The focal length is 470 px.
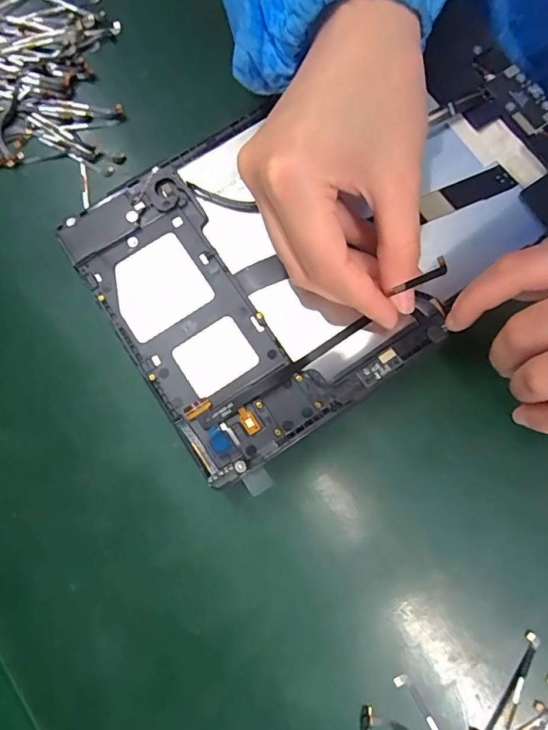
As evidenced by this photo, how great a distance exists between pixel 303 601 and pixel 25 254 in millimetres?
236

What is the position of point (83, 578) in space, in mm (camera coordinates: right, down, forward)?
(-91, 102, 230)

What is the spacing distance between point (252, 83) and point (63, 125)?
0.422ft

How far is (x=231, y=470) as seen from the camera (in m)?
0.206

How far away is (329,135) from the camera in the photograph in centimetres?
16.5

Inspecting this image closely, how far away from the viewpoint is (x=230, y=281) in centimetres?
22.8

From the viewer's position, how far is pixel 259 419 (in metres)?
0.211

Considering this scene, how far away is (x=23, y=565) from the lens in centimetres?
23.1

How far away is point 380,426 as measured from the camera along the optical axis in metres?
0.227

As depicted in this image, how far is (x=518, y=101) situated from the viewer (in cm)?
23.6

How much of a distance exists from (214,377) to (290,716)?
0.508ft

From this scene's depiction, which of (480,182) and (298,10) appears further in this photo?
(480,182)

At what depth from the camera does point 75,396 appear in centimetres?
24.8

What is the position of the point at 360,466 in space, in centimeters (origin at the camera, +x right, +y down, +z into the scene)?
(4.3, 4.9, 22.8)

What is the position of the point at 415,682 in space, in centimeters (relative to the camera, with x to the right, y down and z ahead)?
(6.3, 14.1, 20.7)

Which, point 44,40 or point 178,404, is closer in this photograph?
point 178,404

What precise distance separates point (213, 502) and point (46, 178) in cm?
20.7

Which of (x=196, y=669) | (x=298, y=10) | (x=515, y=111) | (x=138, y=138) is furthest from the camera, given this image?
(x=138, y=138)

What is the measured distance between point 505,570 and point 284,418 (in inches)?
5.04

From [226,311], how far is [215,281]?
16 millimetres

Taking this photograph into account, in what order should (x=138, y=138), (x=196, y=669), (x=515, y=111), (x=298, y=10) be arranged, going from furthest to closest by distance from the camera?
1. (x=138, y=138)
2. (x=515, y=111)
3. (x=196, y=669)
4. (x=298, y=10)

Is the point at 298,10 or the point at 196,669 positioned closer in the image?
the point at 298,10

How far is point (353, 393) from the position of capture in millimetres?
212
